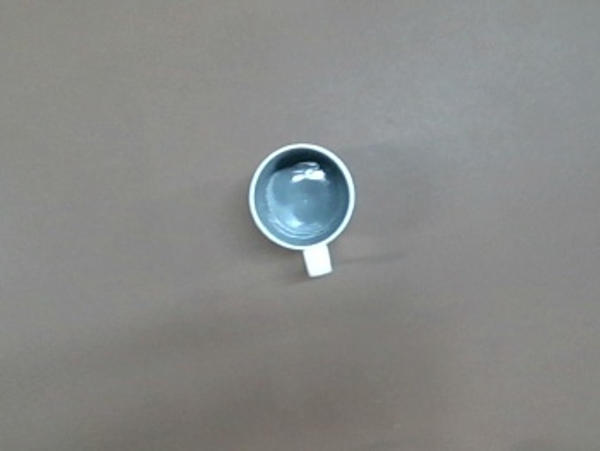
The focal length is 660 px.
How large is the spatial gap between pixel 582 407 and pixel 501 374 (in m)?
0.084

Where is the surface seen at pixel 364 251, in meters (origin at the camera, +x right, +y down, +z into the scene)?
(0.061, 0.026, 0.618)

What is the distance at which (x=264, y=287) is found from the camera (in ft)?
2.049

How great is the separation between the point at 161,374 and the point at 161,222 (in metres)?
0.148

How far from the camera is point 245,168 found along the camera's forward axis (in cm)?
61.9

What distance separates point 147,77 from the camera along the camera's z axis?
0.618 m

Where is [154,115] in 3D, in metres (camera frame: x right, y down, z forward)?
(-0.133, -0.100, 0.620)

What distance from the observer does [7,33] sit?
62.2cm

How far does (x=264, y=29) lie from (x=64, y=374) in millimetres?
379

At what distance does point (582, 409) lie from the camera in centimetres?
61.6

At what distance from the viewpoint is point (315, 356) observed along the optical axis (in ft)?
2.054

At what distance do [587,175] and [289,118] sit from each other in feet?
0.905

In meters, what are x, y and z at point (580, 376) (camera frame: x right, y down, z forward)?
(0.267, 0.144, 0.614)

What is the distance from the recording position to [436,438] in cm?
62.5

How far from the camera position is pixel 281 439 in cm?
63.2

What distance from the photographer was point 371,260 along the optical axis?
618 millimetres

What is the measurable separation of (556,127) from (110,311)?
0.449 meters

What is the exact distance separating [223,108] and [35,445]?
380 millimetres
